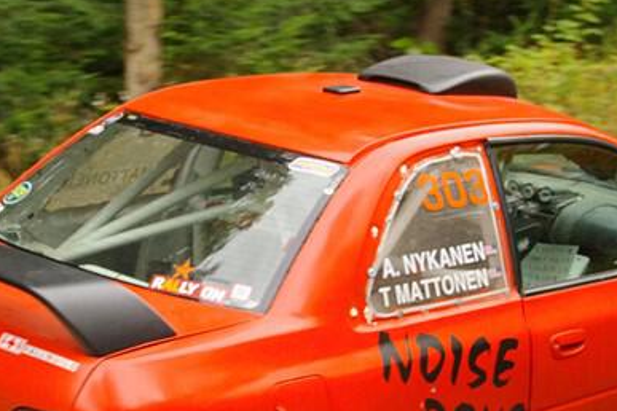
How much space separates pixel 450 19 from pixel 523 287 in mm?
12469

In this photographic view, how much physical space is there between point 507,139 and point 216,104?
99 centimetres

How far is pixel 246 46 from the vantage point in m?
11.5

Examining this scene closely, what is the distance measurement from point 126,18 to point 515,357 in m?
7.49

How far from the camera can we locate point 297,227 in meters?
4.38

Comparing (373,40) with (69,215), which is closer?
(69,215)

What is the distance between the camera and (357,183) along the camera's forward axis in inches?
176

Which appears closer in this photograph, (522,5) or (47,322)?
(47,322)

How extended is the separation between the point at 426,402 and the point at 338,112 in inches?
42.2

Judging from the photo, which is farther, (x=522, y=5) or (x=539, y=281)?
(x=522, y=5)

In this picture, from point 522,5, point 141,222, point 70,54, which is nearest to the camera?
point 141,222

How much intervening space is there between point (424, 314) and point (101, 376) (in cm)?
115

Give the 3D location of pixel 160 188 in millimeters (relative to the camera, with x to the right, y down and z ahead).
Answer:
(-481, -55, 4776)

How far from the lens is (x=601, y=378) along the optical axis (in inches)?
199

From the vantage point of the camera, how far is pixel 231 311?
13.7 feet

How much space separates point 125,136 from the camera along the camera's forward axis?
5.11 m

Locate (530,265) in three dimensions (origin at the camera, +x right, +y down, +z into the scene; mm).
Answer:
(731, 199, 4956)

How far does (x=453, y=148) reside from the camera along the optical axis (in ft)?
15.6

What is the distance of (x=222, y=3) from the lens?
11443 millimetres

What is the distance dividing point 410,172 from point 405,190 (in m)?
0.06

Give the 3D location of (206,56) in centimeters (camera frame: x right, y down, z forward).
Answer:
(-79, -115, 1142)

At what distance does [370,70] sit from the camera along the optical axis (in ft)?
18.7

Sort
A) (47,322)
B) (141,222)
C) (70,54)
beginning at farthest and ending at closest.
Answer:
(70,54) > (141,222) > (47,322)
